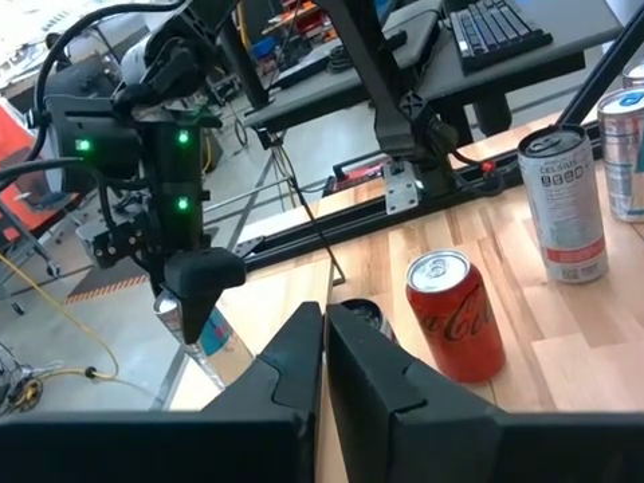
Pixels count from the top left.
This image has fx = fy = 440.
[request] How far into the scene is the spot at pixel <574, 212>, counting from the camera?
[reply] 426 millimetres
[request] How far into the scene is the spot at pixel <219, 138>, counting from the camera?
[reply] 5163 millimetres
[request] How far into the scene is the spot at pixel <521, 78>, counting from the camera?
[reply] 860 millimetres
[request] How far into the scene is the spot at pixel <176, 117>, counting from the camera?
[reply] 368 millimetres
